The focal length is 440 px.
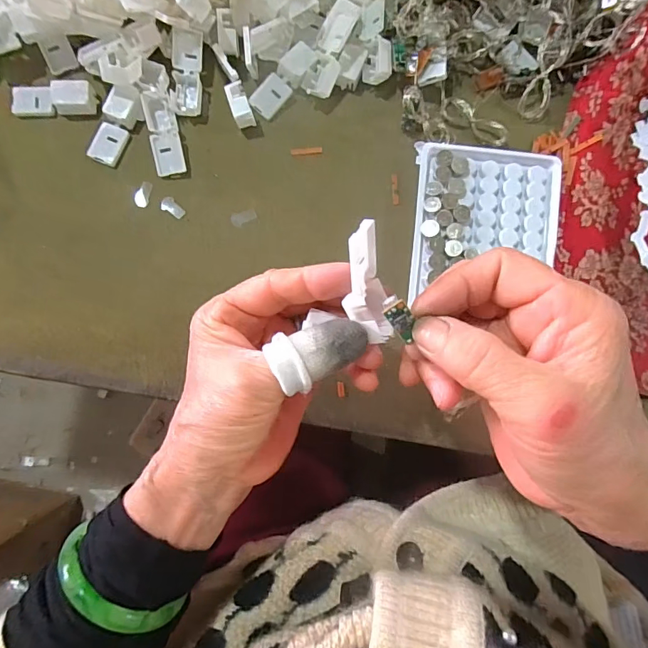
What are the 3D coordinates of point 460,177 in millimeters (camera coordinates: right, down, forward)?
(92, -98, 295)

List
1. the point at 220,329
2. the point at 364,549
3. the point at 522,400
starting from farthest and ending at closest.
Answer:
the point at 364,549, the point at 220,329, the point at 522,400

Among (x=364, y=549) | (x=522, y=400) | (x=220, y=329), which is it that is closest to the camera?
(x=522, y=400)

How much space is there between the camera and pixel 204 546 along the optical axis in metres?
0.240

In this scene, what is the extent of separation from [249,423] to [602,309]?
0.483 ft

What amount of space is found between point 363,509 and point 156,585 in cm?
14.7

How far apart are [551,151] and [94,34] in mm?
319

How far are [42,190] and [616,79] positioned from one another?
15.54 inches

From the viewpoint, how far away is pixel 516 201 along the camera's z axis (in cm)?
29.6

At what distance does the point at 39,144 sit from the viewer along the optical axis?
1.001 ft

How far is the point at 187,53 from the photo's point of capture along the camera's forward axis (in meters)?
0.299

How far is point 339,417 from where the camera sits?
29.1cm

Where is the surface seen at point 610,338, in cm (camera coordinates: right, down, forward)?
(10.3, 0.5, 15.7)

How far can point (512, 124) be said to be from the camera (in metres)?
0.313

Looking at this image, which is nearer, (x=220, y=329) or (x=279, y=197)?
(x=220, y=329)

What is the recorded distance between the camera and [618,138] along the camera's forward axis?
300 mm

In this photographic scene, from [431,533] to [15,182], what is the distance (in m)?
0.371

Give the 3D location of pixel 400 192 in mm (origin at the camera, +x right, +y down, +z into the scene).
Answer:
(53, -92, 305)

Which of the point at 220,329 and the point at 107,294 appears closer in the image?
the point at 220,329

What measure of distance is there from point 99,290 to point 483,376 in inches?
9.94

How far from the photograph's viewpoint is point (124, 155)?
30.3cm

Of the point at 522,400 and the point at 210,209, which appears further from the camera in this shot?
the point at 210,209

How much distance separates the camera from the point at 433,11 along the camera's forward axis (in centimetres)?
29.1
